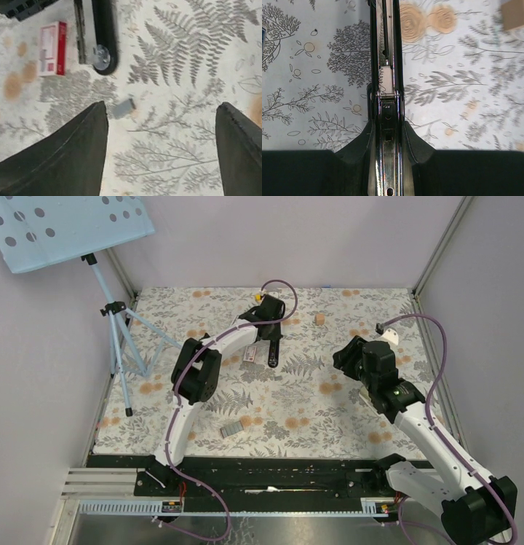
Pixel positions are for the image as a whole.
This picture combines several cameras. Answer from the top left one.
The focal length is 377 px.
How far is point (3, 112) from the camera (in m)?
0.528
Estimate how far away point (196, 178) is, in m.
0.358
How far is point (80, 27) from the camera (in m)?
0.435
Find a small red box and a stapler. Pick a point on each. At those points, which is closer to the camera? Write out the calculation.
Small red box: at (53, 48), depth ≈ 46.7 cm
Stapler: at (95, 17), depth ≈ 42.1 cm
Comparison: 42.1 < 46.7
Closer to the camera: stapler
